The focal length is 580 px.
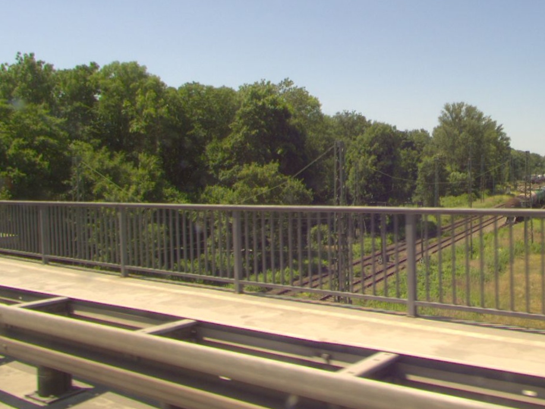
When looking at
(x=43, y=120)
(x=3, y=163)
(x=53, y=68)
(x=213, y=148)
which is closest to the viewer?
(x=3, y=163)

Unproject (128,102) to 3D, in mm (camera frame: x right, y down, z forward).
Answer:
(-16570, -11662, 73266)

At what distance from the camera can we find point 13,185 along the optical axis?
5624 centimetres

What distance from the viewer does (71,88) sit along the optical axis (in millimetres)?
76401

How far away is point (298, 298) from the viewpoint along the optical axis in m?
47.5

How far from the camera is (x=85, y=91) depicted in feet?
269

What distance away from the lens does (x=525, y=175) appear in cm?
6282

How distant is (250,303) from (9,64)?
154ft

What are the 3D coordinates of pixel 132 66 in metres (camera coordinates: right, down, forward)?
(-17.12, -16.75, 77.68)

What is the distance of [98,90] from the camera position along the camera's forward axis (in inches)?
3333

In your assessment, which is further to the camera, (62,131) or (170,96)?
(170,96)

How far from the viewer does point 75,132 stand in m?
73.0

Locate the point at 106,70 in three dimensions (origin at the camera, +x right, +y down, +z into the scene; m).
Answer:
(-20.08, -16.10, 77.28)

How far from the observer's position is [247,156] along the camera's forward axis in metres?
76.6

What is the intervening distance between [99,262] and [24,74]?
2790 inches

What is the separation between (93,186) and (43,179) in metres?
6.05

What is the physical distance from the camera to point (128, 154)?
7695 cm

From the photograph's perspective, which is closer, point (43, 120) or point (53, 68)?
point (43, 120)

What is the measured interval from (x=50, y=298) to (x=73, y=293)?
0.31 metres

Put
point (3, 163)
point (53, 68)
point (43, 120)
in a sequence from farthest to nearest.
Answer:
1. point (53, 68)
2. point (43, 120)
3. point (3, 163)

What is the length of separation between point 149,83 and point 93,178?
2156 cm

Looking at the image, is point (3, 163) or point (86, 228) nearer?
point (86, 228)

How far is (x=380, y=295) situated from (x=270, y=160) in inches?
1386
